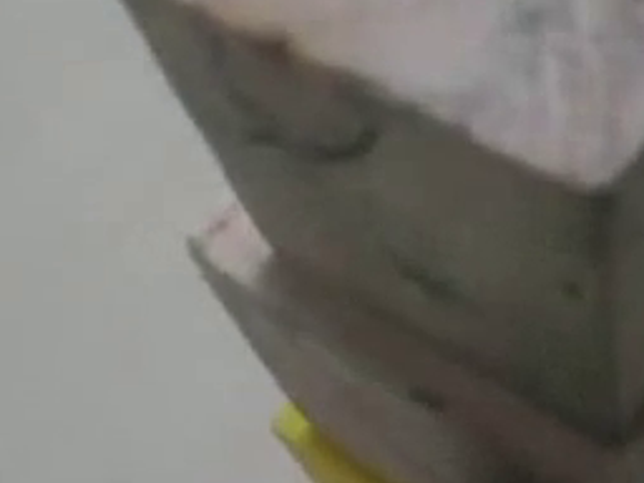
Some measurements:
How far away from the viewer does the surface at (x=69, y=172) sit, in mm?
381 mm
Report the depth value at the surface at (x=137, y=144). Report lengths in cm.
38.0 cm
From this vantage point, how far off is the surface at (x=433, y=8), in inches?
3.1 in
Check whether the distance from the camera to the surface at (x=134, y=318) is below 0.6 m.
yep
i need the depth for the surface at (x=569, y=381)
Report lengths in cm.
9.5 cm
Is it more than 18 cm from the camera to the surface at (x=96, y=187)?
yep
